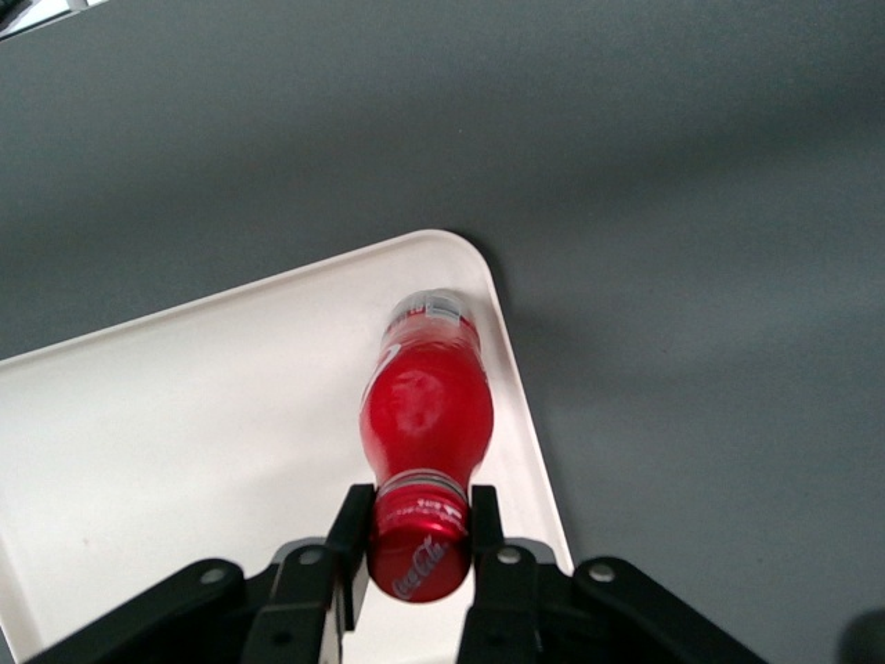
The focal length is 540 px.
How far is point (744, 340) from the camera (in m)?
0.293
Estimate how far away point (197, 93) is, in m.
0.299
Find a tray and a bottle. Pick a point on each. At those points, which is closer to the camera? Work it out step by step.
Tray: at (181, 430), depth ≈ 32.9 cm
Bottle: at (426, 415), depth ≈ 17.3 cm
Comparison: 17.3 < 32.9
Answer: bottle
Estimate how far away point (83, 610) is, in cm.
35.4
